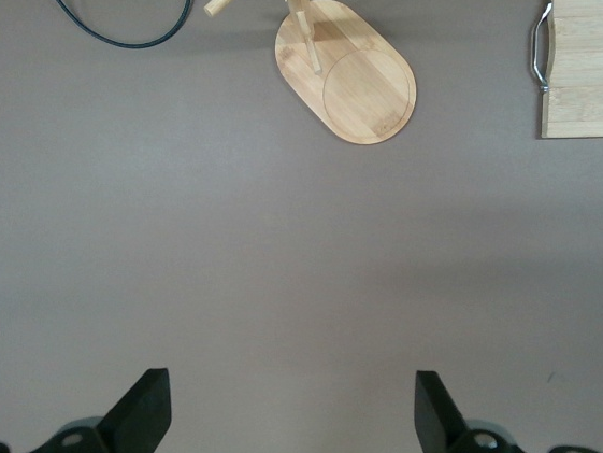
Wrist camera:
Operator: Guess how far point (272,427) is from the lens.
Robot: Approximately 661 mm
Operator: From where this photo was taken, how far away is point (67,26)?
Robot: Approximately 613 mm
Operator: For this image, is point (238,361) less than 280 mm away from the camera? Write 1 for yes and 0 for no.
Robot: 0
